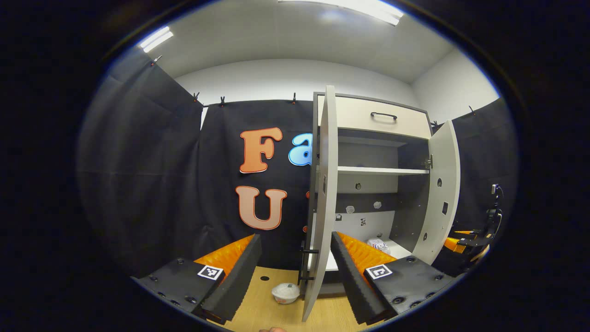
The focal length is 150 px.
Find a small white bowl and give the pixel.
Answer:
(285, 294)

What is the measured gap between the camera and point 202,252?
649 millimetres

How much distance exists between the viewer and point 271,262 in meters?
0.821

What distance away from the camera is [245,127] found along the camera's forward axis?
91.1cm

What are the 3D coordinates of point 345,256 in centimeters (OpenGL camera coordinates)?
(4.2, -8.2, -9.5)

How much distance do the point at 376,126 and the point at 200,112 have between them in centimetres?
104.4

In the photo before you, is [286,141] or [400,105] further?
[286,141]

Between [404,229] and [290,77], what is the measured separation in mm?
2421

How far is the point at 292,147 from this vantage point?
867 mm

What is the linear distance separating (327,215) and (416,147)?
67.3cm

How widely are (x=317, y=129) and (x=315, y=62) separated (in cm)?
231.8

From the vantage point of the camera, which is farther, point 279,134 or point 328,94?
point 279,134

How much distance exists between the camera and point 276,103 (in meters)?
0.978

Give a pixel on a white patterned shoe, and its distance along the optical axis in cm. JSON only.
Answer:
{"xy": [378, 245], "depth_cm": 52.8}

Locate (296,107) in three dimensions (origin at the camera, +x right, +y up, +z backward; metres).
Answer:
(0.013, 0.495, -0.967)

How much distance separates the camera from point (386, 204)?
71.8 centimetres

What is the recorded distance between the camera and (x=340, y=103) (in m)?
0.499

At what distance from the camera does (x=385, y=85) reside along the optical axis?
5.827 feet

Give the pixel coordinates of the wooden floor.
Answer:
(276, 313)

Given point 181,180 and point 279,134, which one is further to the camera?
point 279,134
